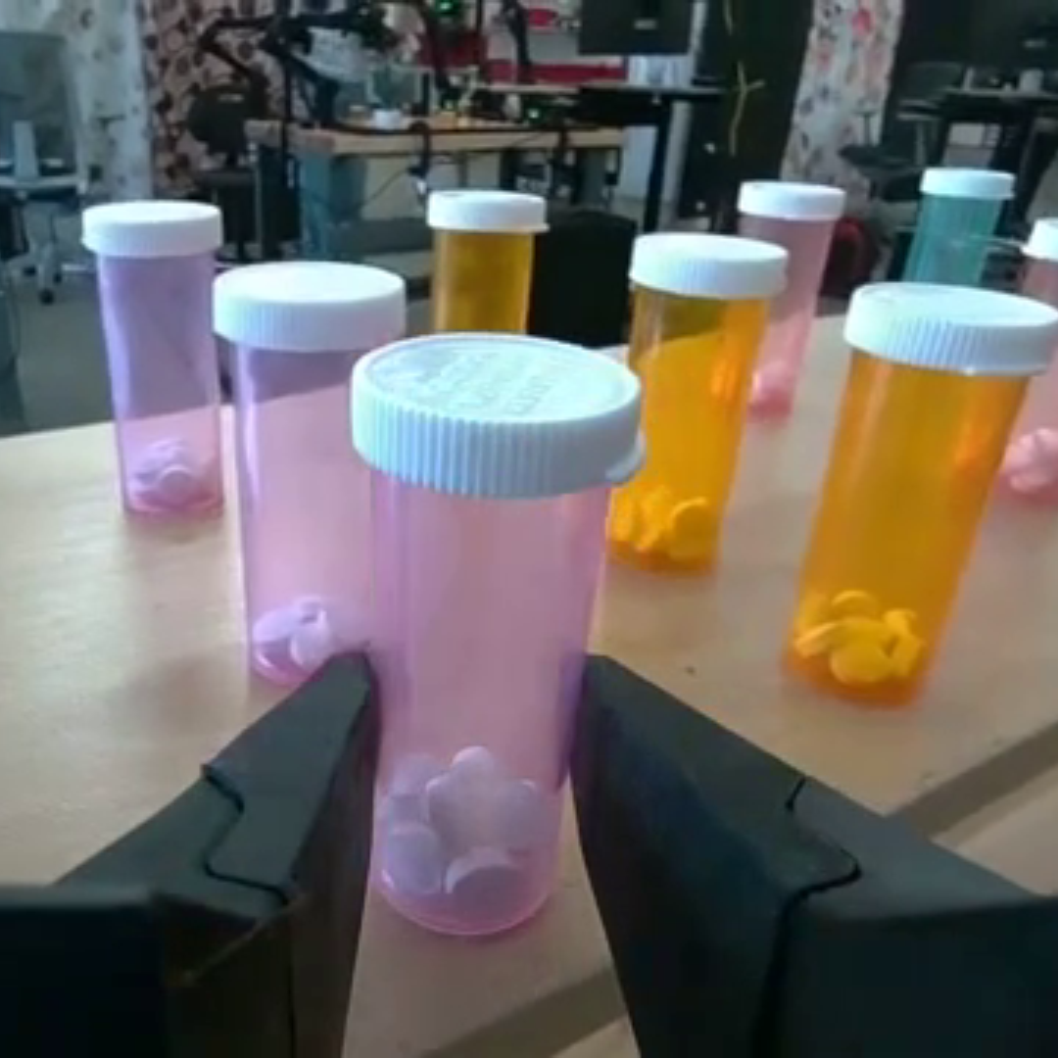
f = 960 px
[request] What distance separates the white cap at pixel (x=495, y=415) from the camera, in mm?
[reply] 80 mm.
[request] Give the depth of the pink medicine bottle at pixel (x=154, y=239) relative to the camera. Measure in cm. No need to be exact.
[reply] 18 cm.
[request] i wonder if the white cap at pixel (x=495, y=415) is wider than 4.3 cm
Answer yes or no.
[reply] No.
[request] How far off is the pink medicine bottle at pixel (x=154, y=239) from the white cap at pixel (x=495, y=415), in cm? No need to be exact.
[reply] 12 cm.
